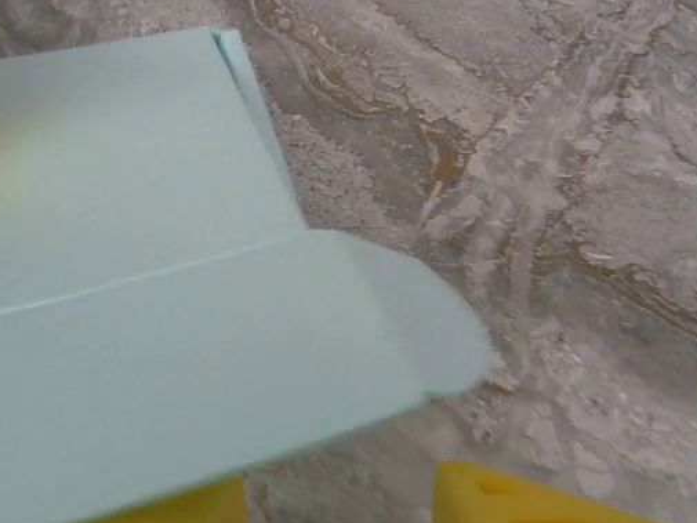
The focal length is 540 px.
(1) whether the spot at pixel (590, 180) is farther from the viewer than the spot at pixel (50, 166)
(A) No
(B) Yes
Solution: (B) Yes
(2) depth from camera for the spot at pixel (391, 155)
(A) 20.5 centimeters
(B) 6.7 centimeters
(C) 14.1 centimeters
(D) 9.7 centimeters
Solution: (A) 20.5 centimeters
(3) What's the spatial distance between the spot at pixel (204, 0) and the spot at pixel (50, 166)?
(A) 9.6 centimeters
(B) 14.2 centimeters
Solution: (B) 14.2 centimeters
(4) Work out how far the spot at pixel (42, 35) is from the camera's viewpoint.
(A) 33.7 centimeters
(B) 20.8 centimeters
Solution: (B) 20.8 centimeters
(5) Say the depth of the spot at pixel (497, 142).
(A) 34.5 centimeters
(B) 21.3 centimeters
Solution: (B) 21.3 centimeters
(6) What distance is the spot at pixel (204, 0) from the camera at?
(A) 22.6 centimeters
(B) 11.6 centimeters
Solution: (A) 22.6 centimeters
